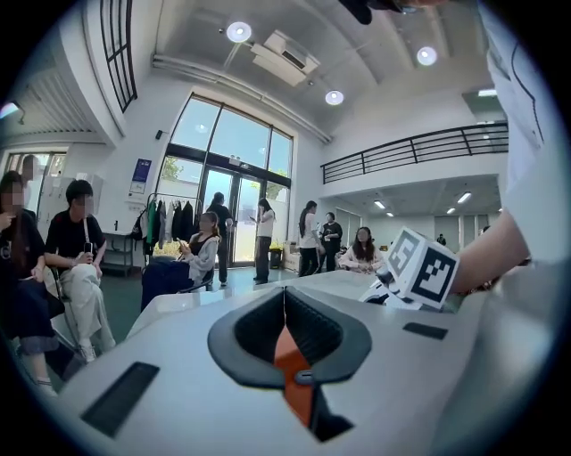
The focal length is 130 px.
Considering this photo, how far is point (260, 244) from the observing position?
2.29 metres

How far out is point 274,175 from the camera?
12.530ft

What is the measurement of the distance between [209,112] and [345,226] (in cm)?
664.1

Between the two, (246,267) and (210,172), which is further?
(246,267)

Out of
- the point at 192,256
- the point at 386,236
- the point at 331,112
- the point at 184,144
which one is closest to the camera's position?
the point at 192,256

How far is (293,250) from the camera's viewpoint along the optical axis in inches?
133.94

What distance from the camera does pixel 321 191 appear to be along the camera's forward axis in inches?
185.19

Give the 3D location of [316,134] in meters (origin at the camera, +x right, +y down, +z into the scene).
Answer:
(1.172, -3.300, 4.351)

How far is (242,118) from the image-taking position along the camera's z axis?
3.25 metres

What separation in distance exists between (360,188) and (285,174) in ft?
7.71

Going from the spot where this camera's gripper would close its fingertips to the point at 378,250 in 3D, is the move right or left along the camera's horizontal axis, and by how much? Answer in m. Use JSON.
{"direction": "right", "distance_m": 1.221}

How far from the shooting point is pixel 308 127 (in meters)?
4.02

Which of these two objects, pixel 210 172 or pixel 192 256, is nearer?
pixel 192 256

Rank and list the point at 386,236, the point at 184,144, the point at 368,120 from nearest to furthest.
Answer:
1. the point at 184,144
2. the point at 368,120
3. the point at 386,236

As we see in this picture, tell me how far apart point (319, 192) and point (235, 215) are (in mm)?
3032

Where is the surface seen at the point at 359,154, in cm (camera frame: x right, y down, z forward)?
(233.0, -218.5, 361.0)

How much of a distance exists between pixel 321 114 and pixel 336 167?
2416 millimetres

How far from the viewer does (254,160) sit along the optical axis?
3511 millimetres

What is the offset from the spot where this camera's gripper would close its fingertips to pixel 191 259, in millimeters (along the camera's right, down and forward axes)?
(-912, 292, 1026)

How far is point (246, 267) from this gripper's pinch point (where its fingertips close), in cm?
356.2

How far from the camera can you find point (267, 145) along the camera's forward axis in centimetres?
374.2

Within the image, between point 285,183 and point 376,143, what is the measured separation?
3051 mm

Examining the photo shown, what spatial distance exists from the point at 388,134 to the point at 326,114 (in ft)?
8.53

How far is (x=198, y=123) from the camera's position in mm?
2529

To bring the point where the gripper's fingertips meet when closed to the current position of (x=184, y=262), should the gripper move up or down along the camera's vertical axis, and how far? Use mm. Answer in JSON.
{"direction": "down", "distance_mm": 306}

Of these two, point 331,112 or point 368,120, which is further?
point 331,112

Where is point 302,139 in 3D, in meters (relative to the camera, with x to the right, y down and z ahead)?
(0.640, -2.949, 4.184)
